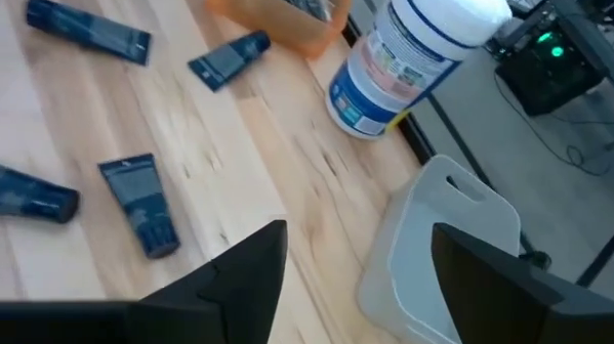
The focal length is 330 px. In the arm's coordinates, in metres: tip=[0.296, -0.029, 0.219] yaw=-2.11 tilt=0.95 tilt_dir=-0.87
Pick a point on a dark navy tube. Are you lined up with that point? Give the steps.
Dark navy tube: pixel (94, 32)
Spot straight below the gripper: (230, 318)
Gap right in the picture ≈ -0.179 m
Gap up in the picture ≈ 0.256 m
Picture right, in the arm's axes = (cos(yaw), sin(yaw)) = (cos(-2.11), sin(-2.11)) = (-0.513, -0.858)
Picture up, in the arm's axes = (-sin(yaw), cos(yaw)) = (0.858, -0.513)
Move = gap right × picture right + gap up × picture up = -0.179 × (-0.513, -0.858) + 0.256 × (0.858, -0.513) = (0.311, 0.022) m
New position = tip + move = (0.296, -0.029) + (0.311, 0.022) = (0.607, -0.007) m
Length of the move = √(0.311² + 0.022²) = 0.312 m
Lined up (within 0.02 m)? 0.312 ≥ 0.02, so no
